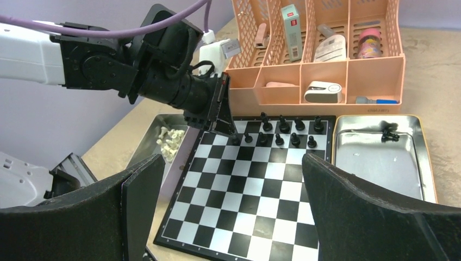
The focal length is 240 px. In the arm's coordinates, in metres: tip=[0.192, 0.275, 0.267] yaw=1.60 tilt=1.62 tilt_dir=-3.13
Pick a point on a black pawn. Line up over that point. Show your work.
Black pawn: pixel (311, 142)
Spot straight below the gripper: (295, 257)
Gap right in the picture ≈ 0.058 m
Gap up in the picture ≈ 0.172 m
Picture right, in the arm's axes = (cos(yaw), sin(yaw)) = (cos(1.60), sin(1.60)) = (-0.029, 1.000)
Picture up, in the arm's axes = (-sin(yaw), cos(yaw)) = (-1.000, -0.029)
Move = gap right × picture right + gap up × picture up = 0.058 × (-0.029, 1.000) + 0.172 × (-1.000, -0.029) = (-0.174, 0.053) m
Goal = tip + move = (0.192, 0.275) + (-0.174, 0.053) = (0.018, 0.328) m
Length of the move = √((-0.174)² + 0.053²) = 0.182 m
Lined up before moving (within 0.02 m)? 0.182 ≥ 0.02, so no
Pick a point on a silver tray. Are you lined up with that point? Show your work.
Silver tray: pixel (391, 163)
Spot straight below the gripper: (295, 257)
Gap right in the picture ≈ 0.167 m
Gap up in the picture ≈ 0.120 m
Picture right, in the arm's axes = (cos(yaw), sin(yaw)) = (cos(1.60), sin(1.60)) = (-0.029, 1.000)
Picture up, in the arm's axes = (-sin(yaw), cos(yaw)) = (-1.000, -0.029)
Move = gap right × picture right + gap up × picture up = 0.167 × (-0.029, 1.000) + 0.120 × (-1.000, -0.029) = (-0.125, 0.164) m
Goal = tip + move = (0.192, 0.275) + (-0.125, 0.164) = (0.067, 0.439) m
Length of the move = √((-0.125)² + 0.164²) = 0.206 m
Lined up (within 0.02 m)? 0.206 ≥ 0.02, so no
